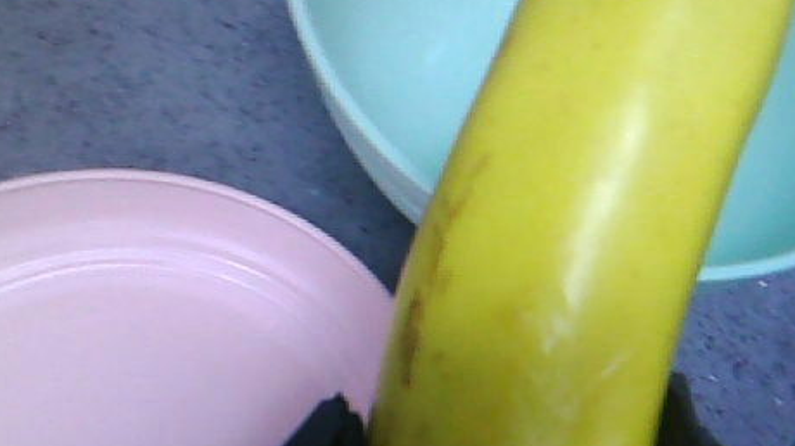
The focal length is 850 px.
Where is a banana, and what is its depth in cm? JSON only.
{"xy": [546, 284], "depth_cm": 9.8}
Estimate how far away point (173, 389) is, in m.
0.254
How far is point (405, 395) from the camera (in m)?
0.103
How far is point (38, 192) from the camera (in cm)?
25.2
